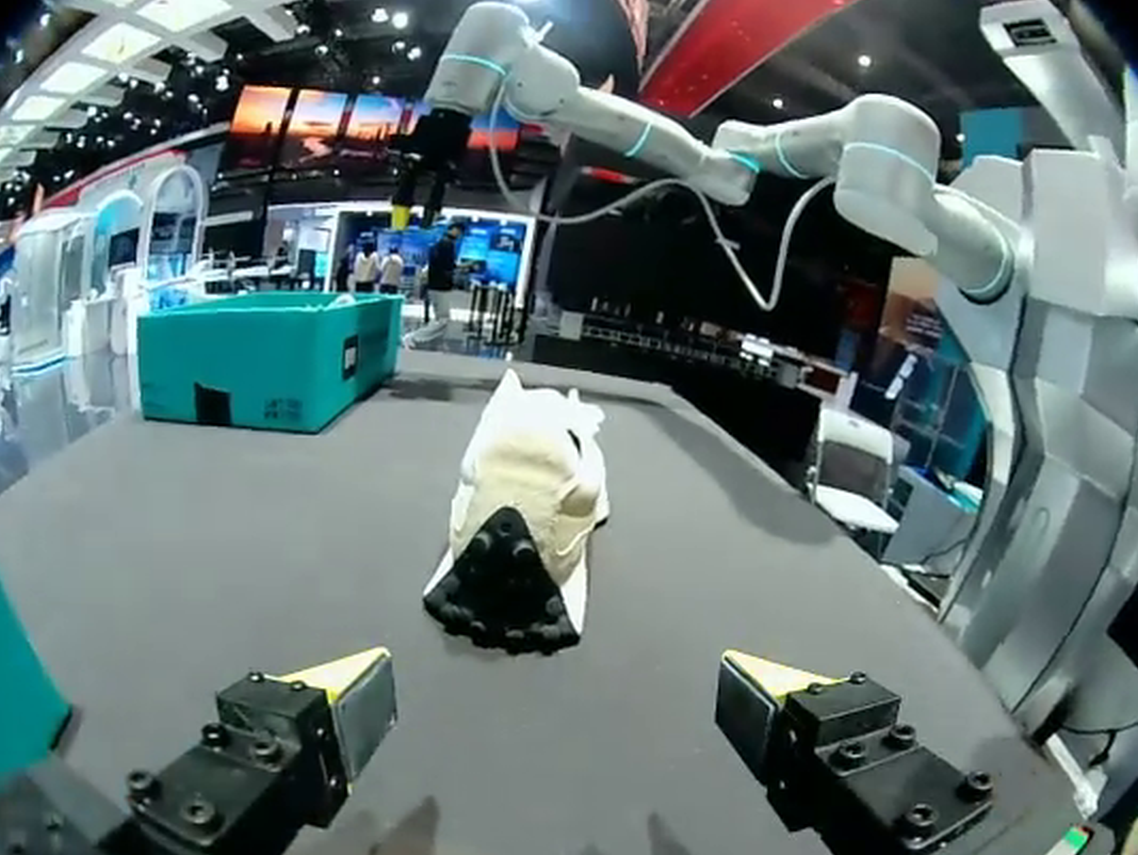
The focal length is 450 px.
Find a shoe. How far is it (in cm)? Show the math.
Pixel: (510, 583)
Edge pixels: (454, 495), (591, 535)
Apparent size = sqrt((591 - 454)^2 + (535 - 495)^2) = 143 px
Real size ≈ 7.5 cm
Distance from the camera = focal length * real size / apparent size = 450 * 7.5 / 143 = 23.6 cm
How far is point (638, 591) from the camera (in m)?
0.31
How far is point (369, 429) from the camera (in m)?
0.48
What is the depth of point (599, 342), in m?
2.44
